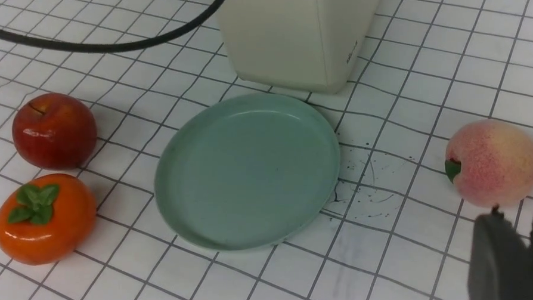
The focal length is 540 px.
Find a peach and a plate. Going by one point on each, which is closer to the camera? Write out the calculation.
Peach: pixel (493, 158), depth: about 44.2 cm
Plate: pixel (247, 170), depth: about 55.1 cm
Depths: 44.2 < 55.1
Closer: peach
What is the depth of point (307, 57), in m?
0.540
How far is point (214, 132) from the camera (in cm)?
59.0
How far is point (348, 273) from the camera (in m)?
0.472
